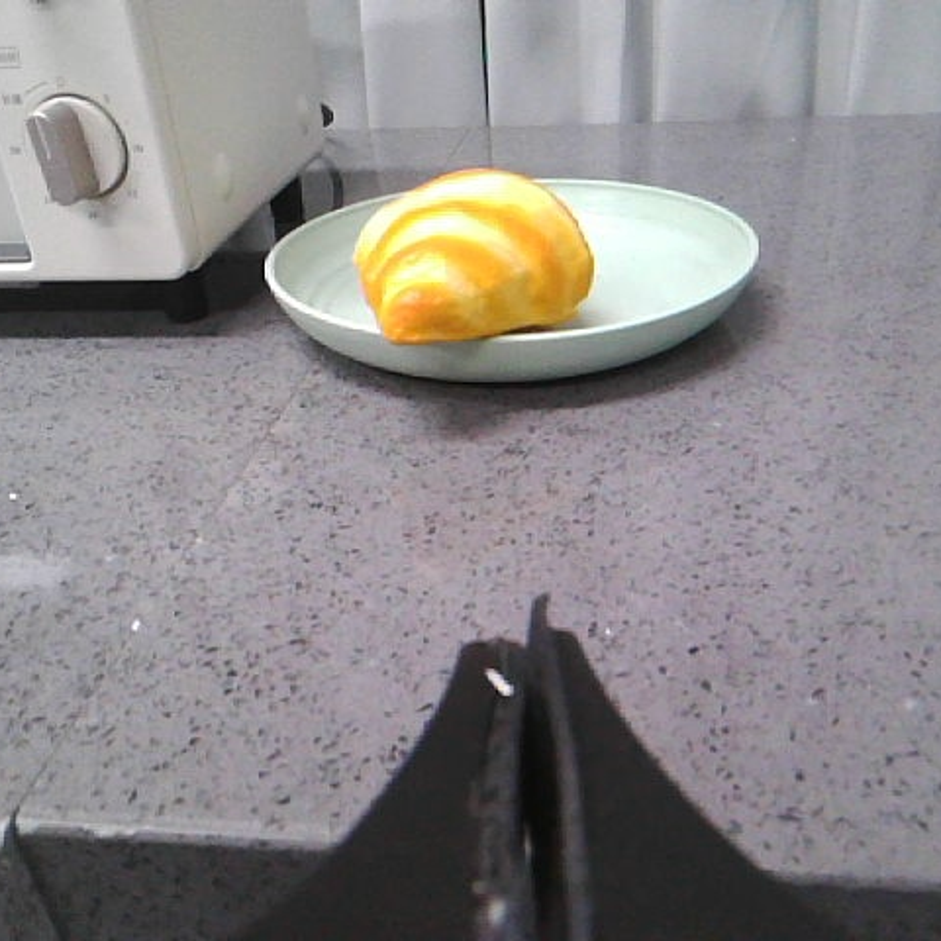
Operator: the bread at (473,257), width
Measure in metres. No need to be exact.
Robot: That'd be about 0.08 m.
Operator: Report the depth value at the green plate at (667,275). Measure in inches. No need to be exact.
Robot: 16 in.
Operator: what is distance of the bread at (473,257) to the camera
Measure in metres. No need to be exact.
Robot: About 0.30 m from the camera.
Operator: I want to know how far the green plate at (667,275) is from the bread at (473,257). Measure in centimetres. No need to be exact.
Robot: Straight line: 14 cm.
